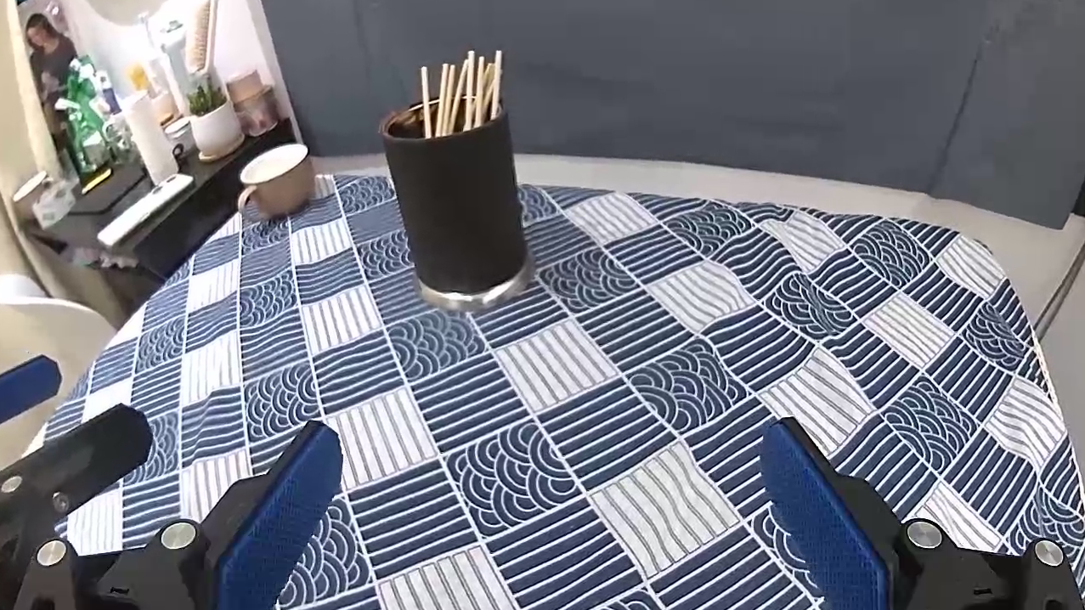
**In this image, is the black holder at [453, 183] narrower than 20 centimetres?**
Yes.

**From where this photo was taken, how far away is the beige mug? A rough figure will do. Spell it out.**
Sixty centimetres.

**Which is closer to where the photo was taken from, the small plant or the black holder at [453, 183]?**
The black holder.

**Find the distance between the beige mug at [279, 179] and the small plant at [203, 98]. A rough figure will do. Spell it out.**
Twenty-four centimetres.

